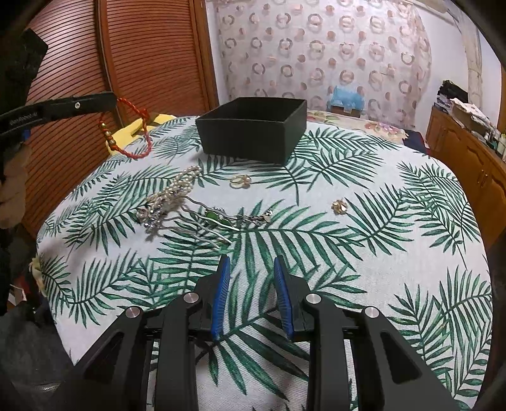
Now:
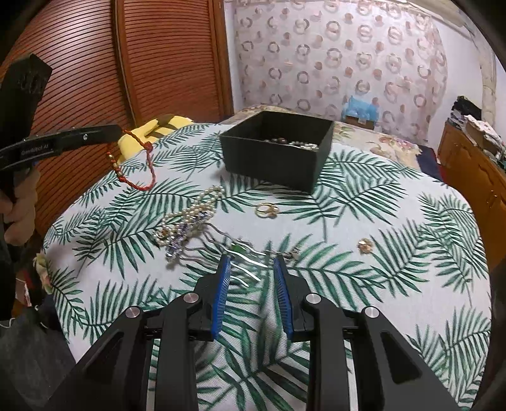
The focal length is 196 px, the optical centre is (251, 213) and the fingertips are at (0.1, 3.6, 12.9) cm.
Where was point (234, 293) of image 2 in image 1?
[207, 256]
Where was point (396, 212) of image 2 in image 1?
[373, 178]
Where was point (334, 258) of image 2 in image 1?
[307, 219]
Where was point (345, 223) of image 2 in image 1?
[318, 188]
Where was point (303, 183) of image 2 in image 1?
[275, 156]
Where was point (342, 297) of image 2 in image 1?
[317, 255]
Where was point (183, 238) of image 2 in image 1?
[161, 211]
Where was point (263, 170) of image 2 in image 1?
[237, 147]
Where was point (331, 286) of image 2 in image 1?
[305, 245]
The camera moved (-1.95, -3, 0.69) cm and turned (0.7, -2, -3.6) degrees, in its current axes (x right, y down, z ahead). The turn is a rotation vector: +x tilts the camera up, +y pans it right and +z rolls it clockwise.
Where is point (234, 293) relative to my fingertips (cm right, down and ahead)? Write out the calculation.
Match in image 1: (207, 256)
Lens distortion: too large to triangulate
Depth: about 14.9 cm
Right of the camera: about -1.4 cm
Down from the camera: about 6.5 cm
From the fingertips = (right, down, depth) - fingertips = (-1.4, 6.5, 14.9) - (0.1, 3.6, 12.9) = (-1.5, 2.9, 2.0) cm
If I closed now, would that point be between the fingertips? no
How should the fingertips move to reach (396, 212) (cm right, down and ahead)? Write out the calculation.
Match in image 1: (373, 178)
Lens distortion: too large to triangulate
Depth: about 19.2 cm
Right of the camera: about 17.8 cm
Down from the camera: about -0.1 cm
From the fingertips = (right, down, depth) - fingertips = (17.8, -0.1, 19.2) - (0.1, 3.6, 12.9) = (17.7, -3.7, 6.3) cm
If I closed now, would that point be between the fingertips? no
